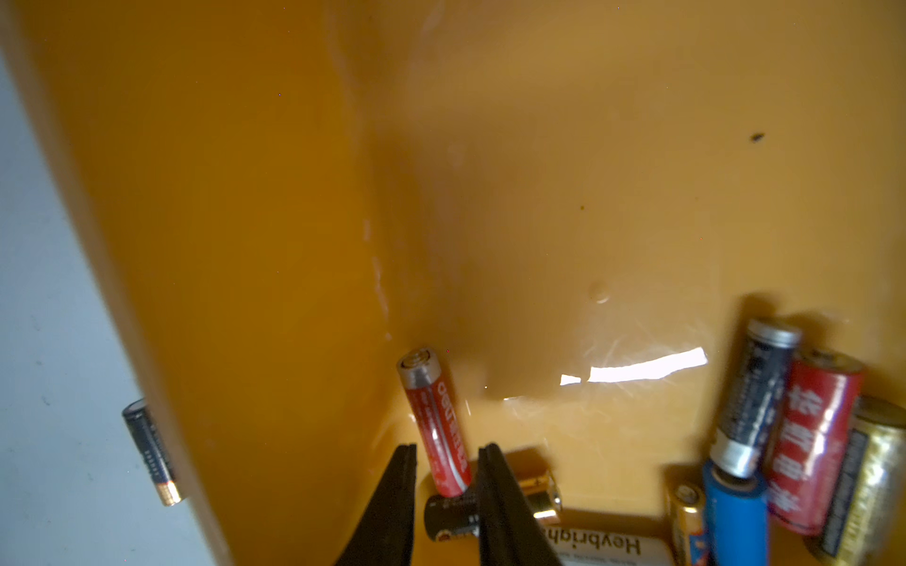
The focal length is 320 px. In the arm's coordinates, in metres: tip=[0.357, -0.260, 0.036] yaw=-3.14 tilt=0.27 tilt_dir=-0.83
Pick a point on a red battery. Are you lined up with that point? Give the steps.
Red battery: at (433, 416)
Going straight down, the gripper lands at: (455, 427)
Offset right in the image ≈ -0.007 m
Offset up in the image ≈ 0.005 m
Image right, in the arm's axes = (cos(yaw), sin(yaw)) = (cos(-3.14), sin(-3.14)) = (-1.000, -0.002)
Image up, in the arm's axes = (-sin(yaw), cos(yaw)) = (0.002, -1.000)
Move = offset right × image right + offset up × image up = -0.007 × (-1.000, -0.002) + 0.005 × (0.002, -1.000) = (0.007, -0.005) m
Target = tip + move = (0.357, -0.260) + (0.007, -0.005) = (0.364, -0.265) m
Length of the move = √(0.007² + (-0.005)²) = 0.009 m
Lined up (within 0.02 m)? 0.009 < 0.02, so yes
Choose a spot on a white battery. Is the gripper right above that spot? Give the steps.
White battery: at (603, 546)
Going straight down, the gripper lands at: (455, 427)
Offset right in the image ≈ 0.052 m
Offset up in the image ≈ -0.038 m
Image right, in the arm's axes = (cos(yaw), sin(yaw)) = (cos(-3.14), sin(-3.14)) = (-1.000, -0.002)
Image up, in the arm's axes = (-sin(yaw), cos(yaw)) = (0.002, -1.000)
Move = offset right × image right + offset up × image up = 0.052 × (-1.000, -0.002) + (-0.038) × (0.002, -1.000) = (-0.052, 0.038) m
Target = tip + move = (0.357, -0.260) + (-0.052, 0.038) = (0.305, -0.222) m
Length of the move = √((-0.052)² + 0.038²) = 0.064 m
Lined up (within 0.02 m)? 0.064 ≥ 0.02, so no
